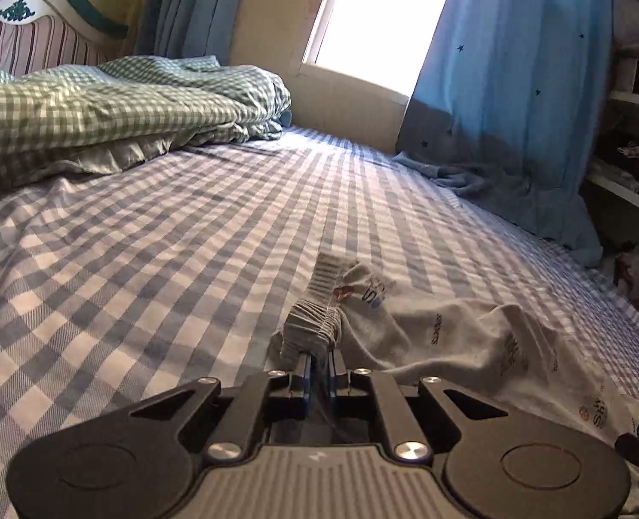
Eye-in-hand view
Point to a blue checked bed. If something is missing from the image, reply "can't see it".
column 143, row 241
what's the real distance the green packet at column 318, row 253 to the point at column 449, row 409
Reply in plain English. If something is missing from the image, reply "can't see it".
can't see it
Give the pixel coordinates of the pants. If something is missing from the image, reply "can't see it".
column 444, row 327
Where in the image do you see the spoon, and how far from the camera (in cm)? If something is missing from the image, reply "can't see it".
can't see it
